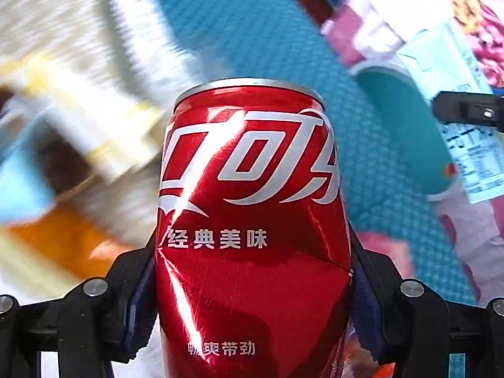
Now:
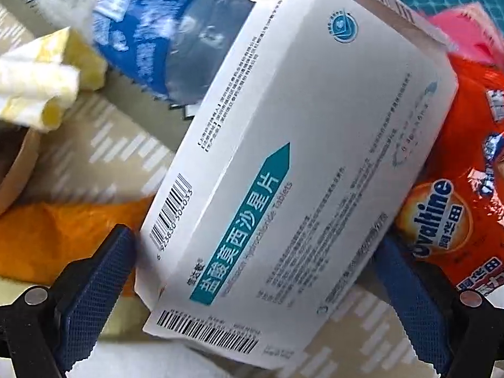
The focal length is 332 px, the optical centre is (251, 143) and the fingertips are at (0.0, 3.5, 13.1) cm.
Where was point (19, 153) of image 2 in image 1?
[79, 185]
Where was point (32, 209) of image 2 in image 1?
[67, 215]
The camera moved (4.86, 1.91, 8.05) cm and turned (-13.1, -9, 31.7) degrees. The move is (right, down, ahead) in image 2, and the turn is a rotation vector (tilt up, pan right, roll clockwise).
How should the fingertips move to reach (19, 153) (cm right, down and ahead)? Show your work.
In image 1: (79, 185)
Lens distortion: too large to triangulate
Estimated depth ~ 12.6 cm
Right of the camera ~ -10.7 cm
Down from the camera ~ 0.5 cm
Offset = (right, down, depth) - fingertips = (-10.7, 0.5, 12.6) - (0.0, 3.5, 13.1) = (-10.7, -3.0, -0.5) cm
Between the fingers? no
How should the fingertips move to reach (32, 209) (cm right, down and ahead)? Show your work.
In image 1: (67, 215)
Lens distortion: too large to triangulate
Estimated depth ~ 13.3 cm
Right of the camera ~ -10.6 cm
Down from the camera ~ 3.2 cm
Offset = (right, down, depth) - fingertips = (-10.6, 3.2, 13.3) - (0.0, 3.5, 13.1) = (-10.6, -0.3, 0.2) cm
Between the fingers? no
